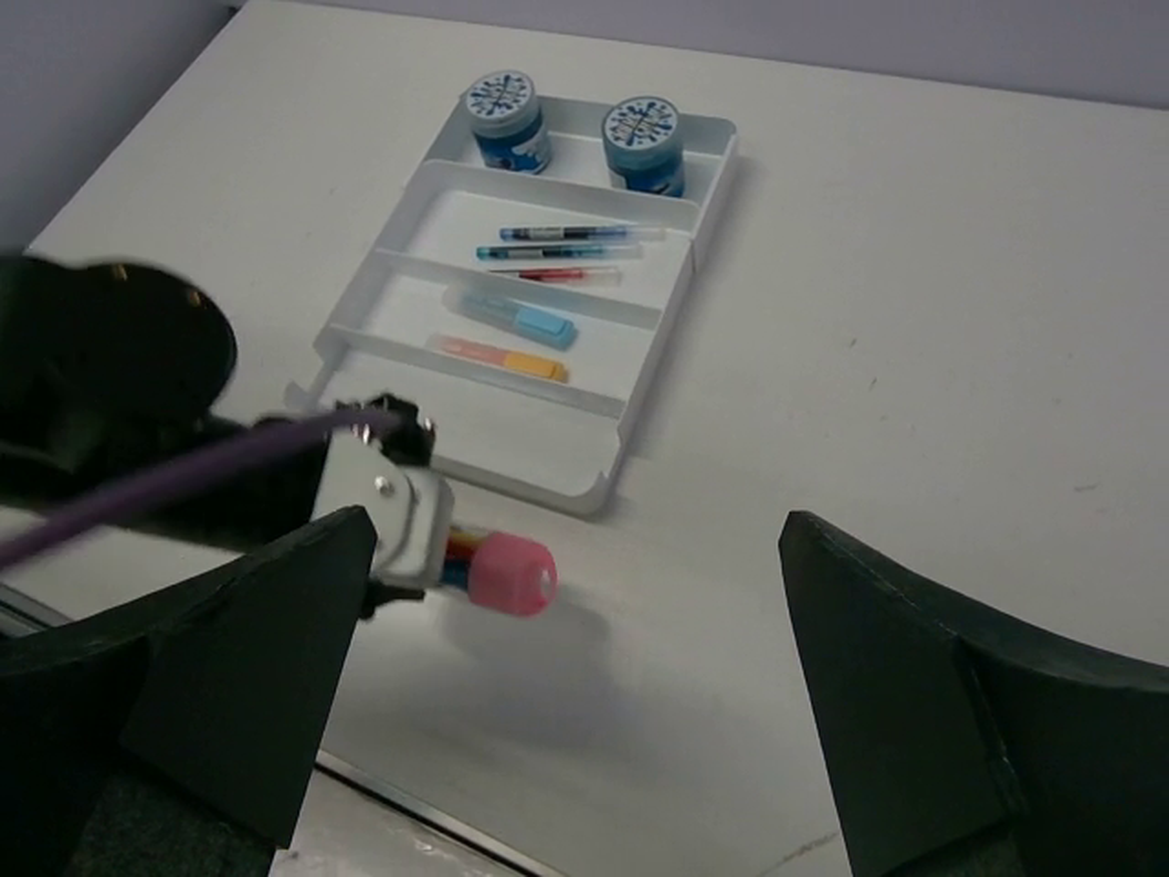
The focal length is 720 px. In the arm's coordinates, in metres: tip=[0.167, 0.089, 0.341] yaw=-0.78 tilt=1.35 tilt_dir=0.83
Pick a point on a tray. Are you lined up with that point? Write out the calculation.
Tray: at (631, 412)
Spot straight below the gripper: (684, 711)
Offset right in the picture ≈ -0.026 m
Offset up in the picture ≈ 0.198 m
Picture right, in the arm's axes = (cos(yaw), sin(yaw)) = (cos(-0.78), sin(-0.78)) = (0.711, -0.703)
Picture up, in the arm's axes = (-sin(yaw), cos(yaw)) = (0.703, 0.711)
Move = offset right × picture right + offset up × picture up = -0.026 × (0.711, -0.703) + 0.198 × (0.703, 0.711) = (0.121, 0.159) m
New position = tip + move = (0.167, 0.089) + (0.121, 0.159) = (0.288, 0.248) m
Length of the move = √(0.121² + 0.159²) = 0.200 m
Lined up (within 0.02 m)? 0.200 ≥ 0.02, so no
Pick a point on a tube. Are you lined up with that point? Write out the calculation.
Tube: at (503, 572)
Spot straight below the gripper: (684, 711)
Offset right in the picture ≈ -0.082 m
Offset up in the picture ≈ 0.056 m
Picture right, in the arm's axes = (cos(yaw), sin(yaw)) = (cos(-0.78), sin(-0.78)) = (0.711, -0.703)
Picture up, in the arm's axes = (-sin(yaw), cos(yaw)) = (0.703, 0.711)
Move = offset right × picture right + offset up × picture up = -0.082 × (0.711, -0.703) + 0.056 × (0.703, 0.711) = (-0.019, 0.097) m
New position = tip + move = (0.167, 0.089) + (-0.019, 0.097) = (0.148, 0.186) m
Length of the move = √((-0.019)² + 0.097²) = 0.099 m
Lined up (within 0.02 m)? 0.099 ≥ 0.02, so no
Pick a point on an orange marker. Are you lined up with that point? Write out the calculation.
Orange marker: at (503, 357)
Spot straight below the gripper: (684, 711)
Offset right in the picture ≈ -0.128 m
Offset up in the picture ≈ 0.263 m
Picture right, in the arm's axes = (cos(yaw), sin(yaw)) = (cos(-0.78), sin(-0.78)) = (0.711, -0.703)
Picture up, in the arm's axes = (-sin(yaw), cos(yaw)) = (0.703, 0.711)
Move = offset right × picture right + offset up × picture up = -0.128 × (0.711, -0.703) + 0.263 × (0.703, 0.711) = (0.094, 0.277) m
New position = tip + move = (0.167, 0.089) + (0.094, 0.277) = (0.261, 0.366) m
Length of the move = √(0.094² + 0.277²) = 0.293 m
Lined up (within 0.02 m)? 0.293 ≥ 0.02, so no
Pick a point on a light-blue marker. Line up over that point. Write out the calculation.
Light-blue marker: at (521, 320)
Spot straight below the gripper: (684, 711)
Offset right in the picture ≈ -0.114 m
Offset up in the picture ≈ 0.294 m
Picture right, in the arm's axes = (cos(yaw), sin(yaw)) = (cos(-0.78), sin(-0.78)) = (0.711, -0.703)
Picture up, in the arm's axes = (-sin(yaw), cos(yaw)) = (0.703, 0.711)
Move = offset right × picture right + offset up × picture up = -0.114 × (0.711, -0.703) + 0.294 × (0.703, 0.711) = (0.126, 0.289) m
New position = tip + move = (0.167, 0.089) + (0.126, 0.289) = (0.293, 0.378) m
Length of the move = √(0.126² + 0.289²) = 0.315 m
Lined up before moving (within 0.02 m)? 0.315 ≥ 0.02, so no
